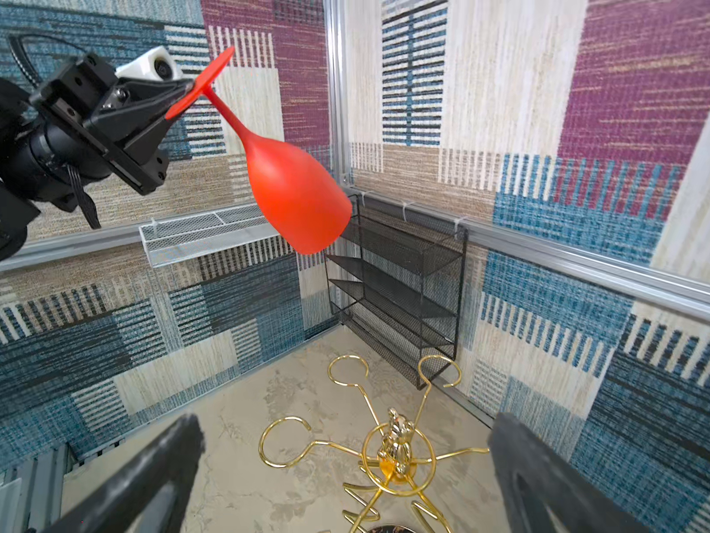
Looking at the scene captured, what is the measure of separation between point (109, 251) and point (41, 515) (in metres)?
0.436

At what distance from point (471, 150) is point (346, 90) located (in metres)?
0.373

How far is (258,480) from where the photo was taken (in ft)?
1.796

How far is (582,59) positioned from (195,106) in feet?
2.070

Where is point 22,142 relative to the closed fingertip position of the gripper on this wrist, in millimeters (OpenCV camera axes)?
(-284, -150, 154)

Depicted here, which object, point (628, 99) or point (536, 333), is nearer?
point (628, 99)

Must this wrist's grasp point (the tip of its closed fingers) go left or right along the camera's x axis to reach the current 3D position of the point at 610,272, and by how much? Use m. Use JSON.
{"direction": "right", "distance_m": 0.334}

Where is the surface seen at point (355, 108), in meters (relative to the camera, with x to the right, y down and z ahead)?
(0.000, -0.364, 0.733)

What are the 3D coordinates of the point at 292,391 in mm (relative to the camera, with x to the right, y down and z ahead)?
(-152, 280, 719)

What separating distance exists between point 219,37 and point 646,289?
779mm

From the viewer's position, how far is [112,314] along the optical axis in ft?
1.963

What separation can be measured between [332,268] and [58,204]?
2.233 ft

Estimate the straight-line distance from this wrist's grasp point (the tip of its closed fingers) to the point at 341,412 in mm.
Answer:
628

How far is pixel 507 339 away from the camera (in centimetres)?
59.9

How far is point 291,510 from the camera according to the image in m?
0.506

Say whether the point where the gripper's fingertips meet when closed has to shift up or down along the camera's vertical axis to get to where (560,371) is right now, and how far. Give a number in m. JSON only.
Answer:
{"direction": "down", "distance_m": 0.122}

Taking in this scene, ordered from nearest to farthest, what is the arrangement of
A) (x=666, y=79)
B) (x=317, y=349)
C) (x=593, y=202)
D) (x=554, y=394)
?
1. (x=666, y=79)
2. (x=593, y=202)
3. (x=554, y=394)
4. (x=317, y=349)

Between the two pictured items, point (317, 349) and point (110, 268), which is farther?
point (317, 349)

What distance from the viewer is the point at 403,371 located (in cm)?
75.4

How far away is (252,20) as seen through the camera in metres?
0.592

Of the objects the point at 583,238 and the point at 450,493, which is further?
the point at 450,493

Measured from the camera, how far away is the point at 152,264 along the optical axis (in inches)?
20.61

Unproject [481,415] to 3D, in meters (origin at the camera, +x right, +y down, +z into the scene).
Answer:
(0.276, 0.307, 0.672)

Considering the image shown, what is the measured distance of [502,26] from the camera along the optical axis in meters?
0.438

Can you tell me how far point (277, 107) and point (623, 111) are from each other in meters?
0.612

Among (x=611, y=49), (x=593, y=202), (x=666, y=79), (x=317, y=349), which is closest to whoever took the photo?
(x=666, y=79)

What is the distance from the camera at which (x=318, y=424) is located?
64.3cm
